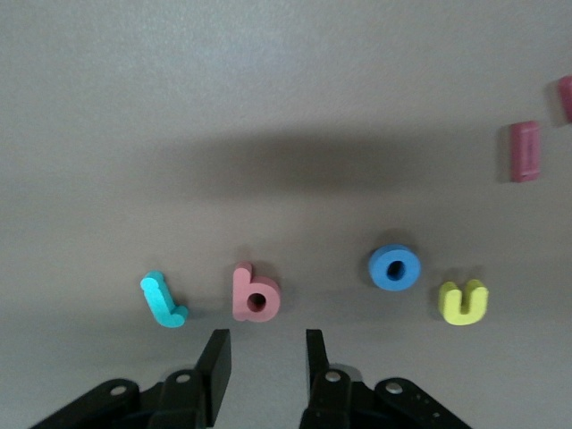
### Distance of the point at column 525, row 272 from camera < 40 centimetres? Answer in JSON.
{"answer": true}

